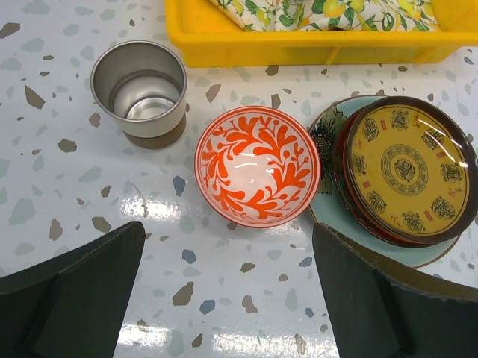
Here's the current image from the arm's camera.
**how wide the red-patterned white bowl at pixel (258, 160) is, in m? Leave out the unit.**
0.113

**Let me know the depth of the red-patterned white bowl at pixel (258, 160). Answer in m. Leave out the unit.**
0.307

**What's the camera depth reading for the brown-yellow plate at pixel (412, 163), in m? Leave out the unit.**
0.300

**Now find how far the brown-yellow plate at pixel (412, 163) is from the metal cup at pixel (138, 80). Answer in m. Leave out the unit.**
0.294

